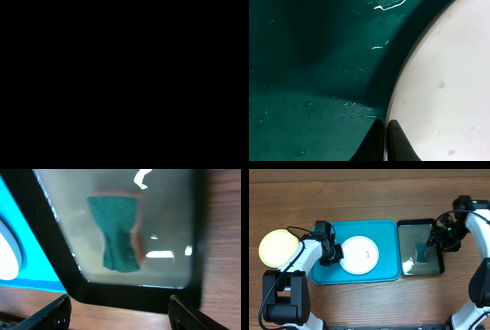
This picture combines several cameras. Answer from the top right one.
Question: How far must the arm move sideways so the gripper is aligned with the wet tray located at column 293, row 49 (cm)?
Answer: 4.4 left

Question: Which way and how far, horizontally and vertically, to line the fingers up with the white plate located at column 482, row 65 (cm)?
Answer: 6.0 right, 2.5 up

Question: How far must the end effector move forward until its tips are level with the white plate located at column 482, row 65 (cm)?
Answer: 2.6

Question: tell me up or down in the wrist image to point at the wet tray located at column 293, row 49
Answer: up

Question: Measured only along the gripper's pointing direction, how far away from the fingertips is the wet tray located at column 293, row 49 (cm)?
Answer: 0.9

